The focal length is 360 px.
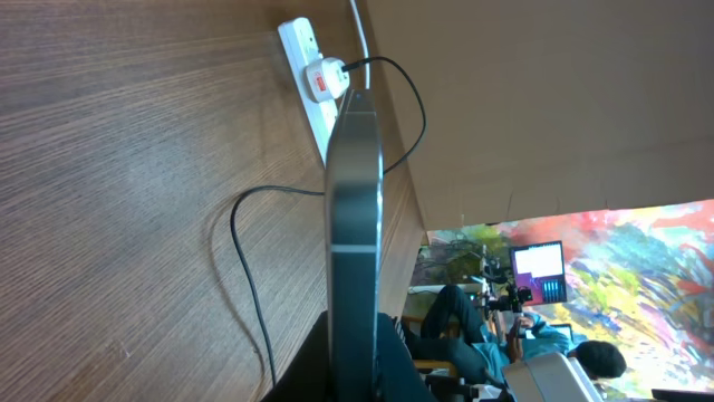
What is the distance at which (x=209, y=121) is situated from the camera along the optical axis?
330mm

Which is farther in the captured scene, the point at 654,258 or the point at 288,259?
the point at 654,258

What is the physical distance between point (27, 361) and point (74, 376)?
0.027m

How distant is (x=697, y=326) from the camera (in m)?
2.338

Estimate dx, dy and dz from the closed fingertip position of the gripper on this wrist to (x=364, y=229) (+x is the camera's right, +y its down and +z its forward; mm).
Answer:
(2, -29, -37)

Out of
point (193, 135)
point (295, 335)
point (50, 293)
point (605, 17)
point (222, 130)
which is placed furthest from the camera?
point (605, 17)

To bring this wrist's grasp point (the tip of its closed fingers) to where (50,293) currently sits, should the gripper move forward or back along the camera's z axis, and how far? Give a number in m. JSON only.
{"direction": "forward", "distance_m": 0.109}

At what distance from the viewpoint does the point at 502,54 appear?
0.751m

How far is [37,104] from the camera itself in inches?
8.28

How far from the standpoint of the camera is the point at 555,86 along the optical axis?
2.458 ft

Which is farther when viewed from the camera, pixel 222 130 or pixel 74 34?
pixel 222 130

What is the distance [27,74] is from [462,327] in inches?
69.89

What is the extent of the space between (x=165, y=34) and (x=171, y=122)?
75 millimetres

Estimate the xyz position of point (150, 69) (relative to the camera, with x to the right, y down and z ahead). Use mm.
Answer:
(-162, -104, 280)

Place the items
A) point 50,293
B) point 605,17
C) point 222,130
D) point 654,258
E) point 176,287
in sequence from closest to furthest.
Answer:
point 50,293 → point 176,287 → point 222,130 → point 605,17 → point 654,258

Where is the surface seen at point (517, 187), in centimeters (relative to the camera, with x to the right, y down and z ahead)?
(38.6, -3.7, 87.3)

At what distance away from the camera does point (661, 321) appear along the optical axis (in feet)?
7.850

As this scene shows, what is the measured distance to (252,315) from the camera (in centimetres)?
35.0

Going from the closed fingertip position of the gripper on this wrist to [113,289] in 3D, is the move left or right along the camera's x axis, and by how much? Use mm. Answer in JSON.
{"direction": "left", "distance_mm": 159}

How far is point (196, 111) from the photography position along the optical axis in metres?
0.318

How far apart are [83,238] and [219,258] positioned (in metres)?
0.112

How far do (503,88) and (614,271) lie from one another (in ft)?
7.318

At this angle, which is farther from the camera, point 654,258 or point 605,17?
point 654,258

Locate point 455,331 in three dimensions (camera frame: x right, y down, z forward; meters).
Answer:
(0.464, 0.608, 1.704)

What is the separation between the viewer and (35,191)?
0.204 m

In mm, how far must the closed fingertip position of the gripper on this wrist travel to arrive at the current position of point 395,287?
659

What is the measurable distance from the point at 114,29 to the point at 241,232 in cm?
19.1
